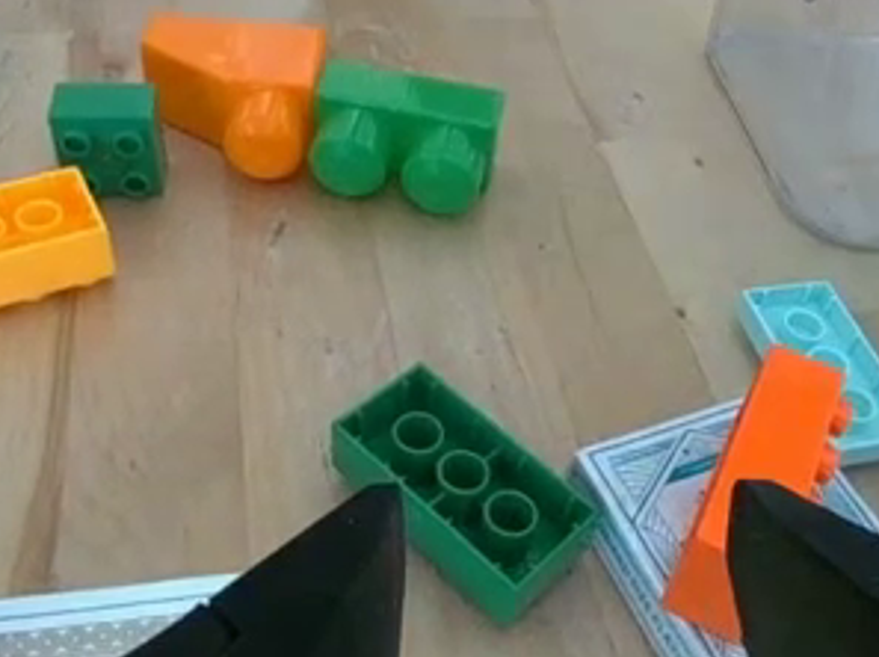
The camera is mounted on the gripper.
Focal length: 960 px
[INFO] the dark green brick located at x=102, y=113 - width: 1.3 in
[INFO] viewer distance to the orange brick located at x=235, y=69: 12.8 in
